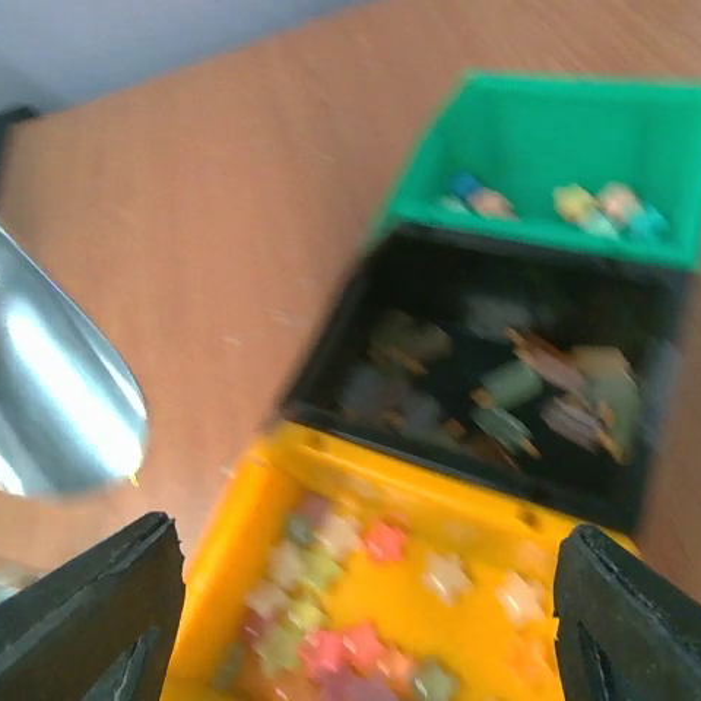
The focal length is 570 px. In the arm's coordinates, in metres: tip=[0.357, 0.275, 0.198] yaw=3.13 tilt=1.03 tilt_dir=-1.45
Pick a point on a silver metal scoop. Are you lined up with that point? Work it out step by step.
Silver metal scoop: pixel (13, 386)
Where the gripper would land if lowered vertically: (468, 653)
Offset right in the image ≈ -0.125 m
Offset up in the image ≈ 0.063 m
Image right, in the arm's axes = (cos(yaw), sin(yaw)) = (cos(3.13), sin(3.13)) = (-1.000, 0.012)
Image up, in the arm's axes = (-sin(yaw), cos(yaw)) = (-0.012, -1.000)
Move = offset right * image right + offset up * image up = -0.125 * (-1.000, 0.012) + 0.063 * (-0.012, -1.000) = (0.124, -0.065) m
Goal = tip + move = (0.357, 0.275) + (0.124, -0.065) = (0.481, 0.210) m
Distance to move = sqrt(0.124^2 + (-0.065)^2) = 0.140 m
Lined up (within 0.02 m)? 0.140 >= 0.02, so no
